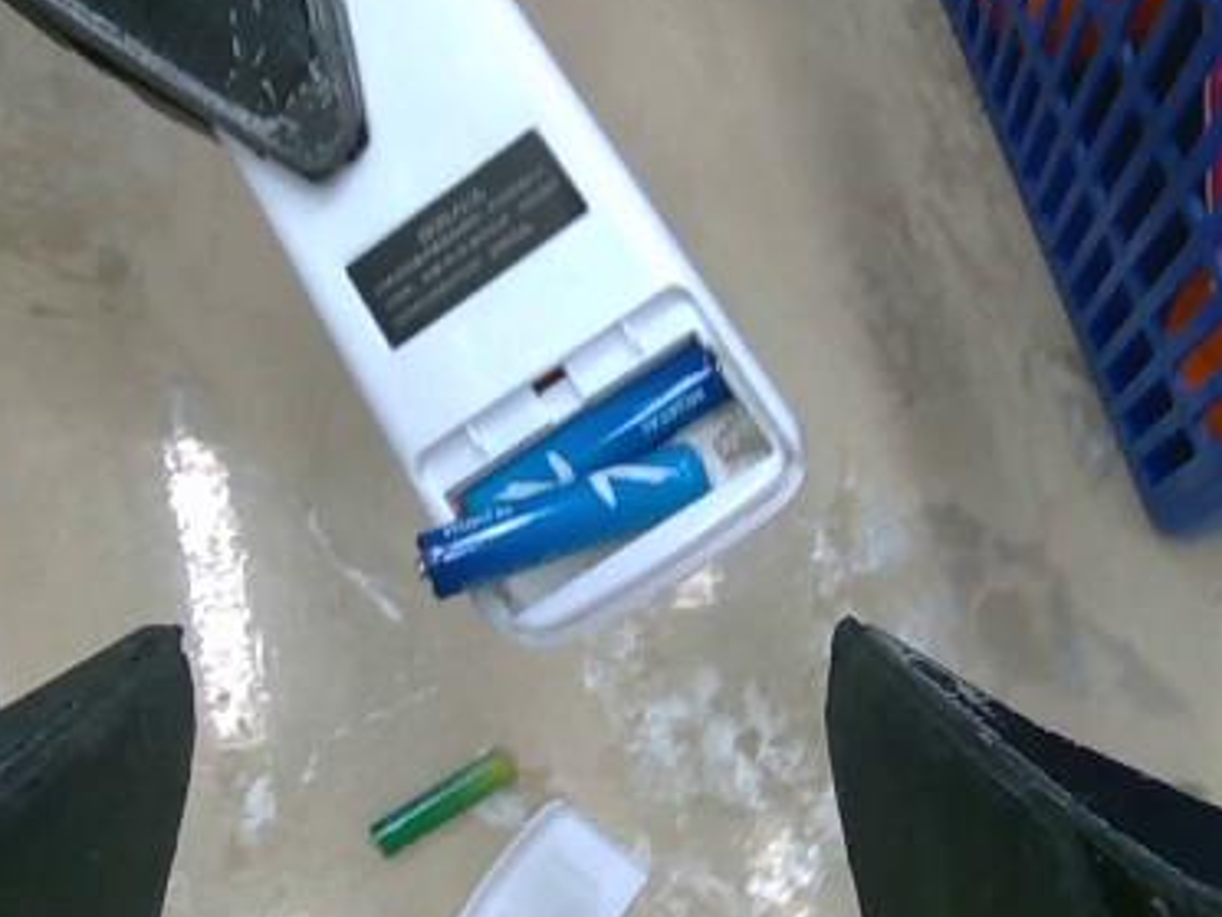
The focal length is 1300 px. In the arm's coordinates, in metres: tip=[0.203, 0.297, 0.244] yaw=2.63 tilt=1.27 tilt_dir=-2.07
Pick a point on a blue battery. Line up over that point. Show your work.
Blue battery: at (684, 386)
Where the gripper would land: (542, 870)
Gap right in the picture ≈ 0.025 m
Gap up in the picture ≈ 0.045 m
Picture right, in the arm's axes = (cos(yaw), sin(yaw)) = (cos(2.63), sin(2.63)) = (-0.872, 0.490)
Picture up, in the arm's axes = (-sin(yaw), cos(yaw)) = (-0.490, -0.872)
Move = gap right · picture right + gap up · picture up = 0.025 · (-0.872, 0.490) + 0.045 · (-0.490, -0.872) = (-0.044, -0.027) m
Target = tip + move = (0.203, 0.297) + (-0.044, -0.027) = (0.159, 0.270) m
Length of the move = √((-0.044)² + (-0.027)²) = 0.052 m
Lined up before the move (within 0.02 m)? 0.052 ≥ 0.02, so no
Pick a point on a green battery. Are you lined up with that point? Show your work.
Green battery: at (487, 774)
Where the gripper would land: (542, 870)
Gap right in the picture ≈ -0.015 m
Gap up in the picture ≈ 0.026 m
Picture right, in the arm's axes = (cos(yaw), sin(yaw)) = (cos(2.63), sin(2.63)) = (-0.872, 0.490)
Picture up, in the arm's axes = (-sin(yaw), cos(yaw)) = (-0.490, -0.872)
Move = gap right · picture right + gap up · picture up = -0.015 · (-0.872, 0.490) + 0.026 · (-0.490, -0.872) = (0.000, -0.030) m
Target = tip + move = (0.203, 0.297) + (0.000, -0.030) = (0.203, 0.267) m
Length of the move = √(0.000² + (-0.030)²) = 0.030 m
Lined up (within 0.02 m)? 0.030 ≥ 0.02, so no
